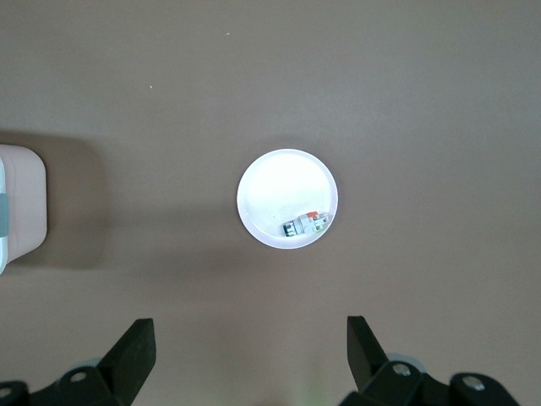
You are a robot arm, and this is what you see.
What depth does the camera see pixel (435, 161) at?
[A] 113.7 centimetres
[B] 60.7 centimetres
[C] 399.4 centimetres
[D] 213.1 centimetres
[B] 60.7 centimetres
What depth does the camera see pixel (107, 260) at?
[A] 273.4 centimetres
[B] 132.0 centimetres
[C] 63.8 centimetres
[C] 63.8 centimetres
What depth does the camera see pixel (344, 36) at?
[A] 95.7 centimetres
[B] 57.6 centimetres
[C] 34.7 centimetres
[B] 57.6 centimetres
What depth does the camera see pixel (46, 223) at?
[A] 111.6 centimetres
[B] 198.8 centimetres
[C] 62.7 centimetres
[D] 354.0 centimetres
[C] 62.7 centimetres
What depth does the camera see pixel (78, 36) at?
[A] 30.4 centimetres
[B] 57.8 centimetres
[B] 57.8 centimetres
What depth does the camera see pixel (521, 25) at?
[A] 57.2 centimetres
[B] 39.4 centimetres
[A] 57.2 centimetres
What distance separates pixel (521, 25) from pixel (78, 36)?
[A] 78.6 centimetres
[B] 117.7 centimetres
[A] 78.6 centimetres
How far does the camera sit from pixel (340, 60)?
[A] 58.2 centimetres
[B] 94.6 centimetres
[A] 58.2 centimetres
